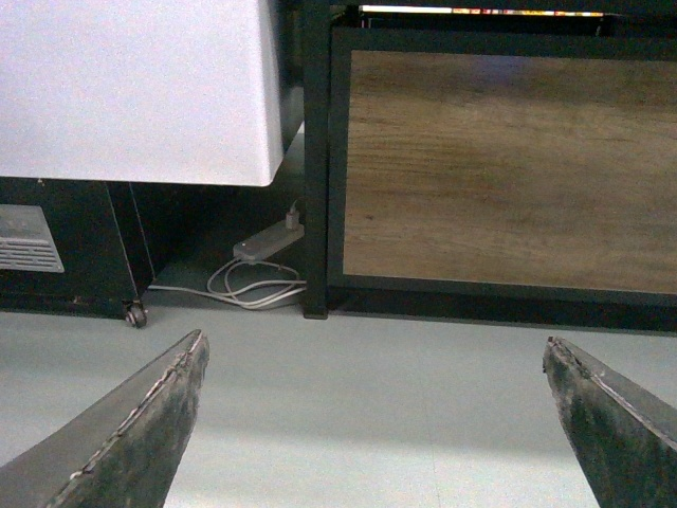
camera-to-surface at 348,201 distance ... 76 cm
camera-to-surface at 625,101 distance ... 63 cm
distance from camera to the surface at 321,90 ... 66 cm
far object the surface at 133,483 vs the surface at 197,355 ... the surface at 197,355
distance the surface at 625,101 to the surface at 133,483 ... 78 cm
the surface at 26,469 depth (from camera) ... 6 cm
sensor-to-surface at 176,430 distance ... 8 cm
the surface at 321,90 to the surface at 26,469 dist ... 66 cm
